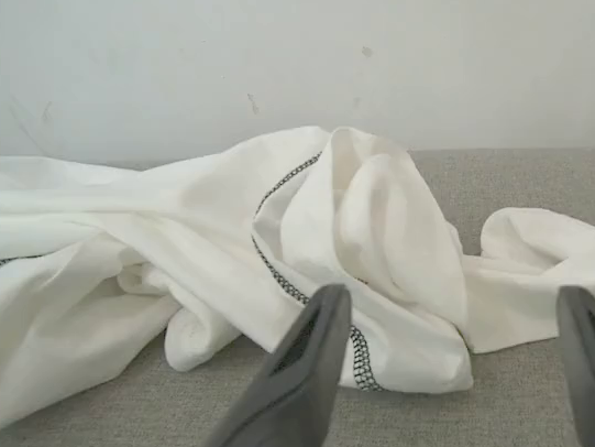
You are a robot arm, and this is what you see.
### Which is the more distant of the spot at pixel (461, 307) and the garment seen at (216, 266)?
The garment seen at (216, 266).

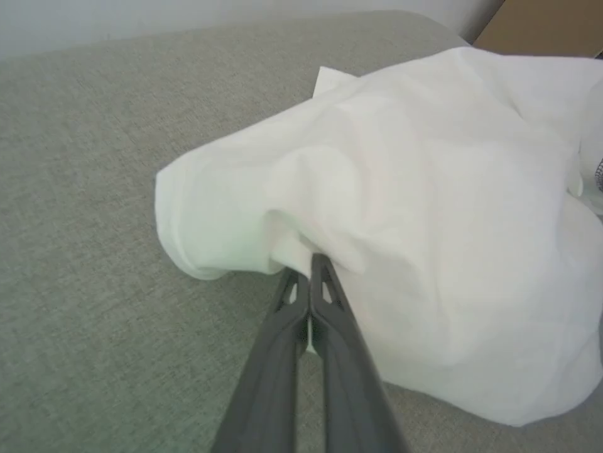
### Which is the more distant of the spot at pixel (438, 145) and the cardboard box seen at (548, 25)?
The cardboard box seen at (548, 25).

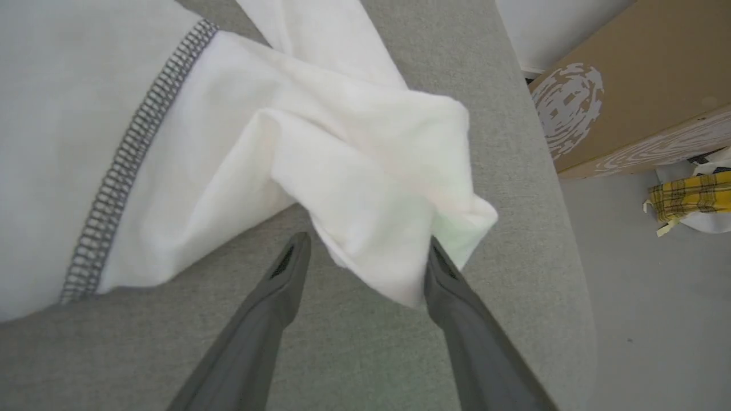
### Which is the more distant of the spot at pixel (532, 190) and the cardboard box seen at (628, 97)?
The cardboard box seen at (628, 97).

